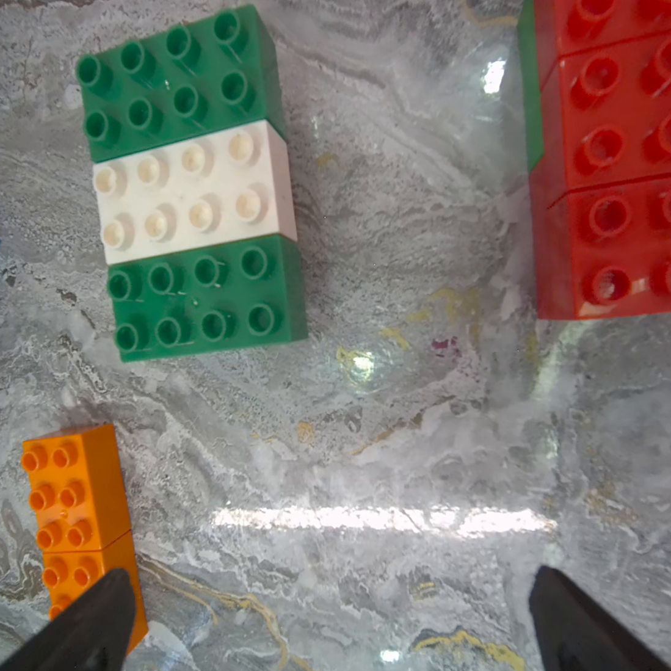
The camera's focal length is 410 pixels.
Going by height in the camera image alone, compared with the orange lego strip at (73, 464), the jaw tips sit lower.
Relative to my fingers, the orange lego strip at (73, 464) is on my left.
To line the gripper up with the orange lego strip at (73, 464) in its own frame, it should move 4.3 inches to the left and 1.1 inches down.
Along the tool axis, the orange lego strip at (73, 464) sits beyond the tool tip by 2.9 inches.
